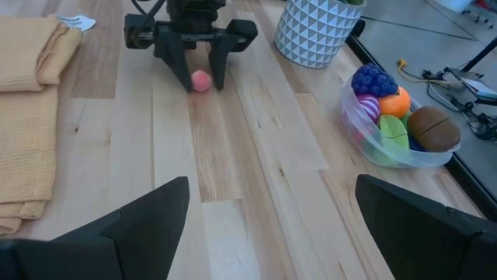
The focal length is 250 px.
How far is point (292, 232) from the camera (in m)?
0.26
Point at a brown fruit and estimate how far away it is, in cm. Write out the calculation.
Pixel: (436, 132)
Edges: (417, 109), (449, 148)
Apparent size = sqrt((449 - 417)**2 + (148 - 109)**2) = 50 px
True size ~ 6.5 cm
Depth = focal length * true size / apparent size = 250 * 6.5 / 50 = 32.5 cm
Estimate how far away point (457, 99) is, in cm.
269.8
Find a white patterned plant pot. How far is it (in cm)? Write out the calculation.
Pixel: (316, 23)
Edges: (276, 34), (348, 34)
Apparent size = 348 - 276 = 72 px
True size ~ 13.0 cm
Depth = focal length * true size / apparent size = 250 * 13.0 / 72 = 45.1 cm
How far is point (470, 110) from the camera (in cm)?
257.5
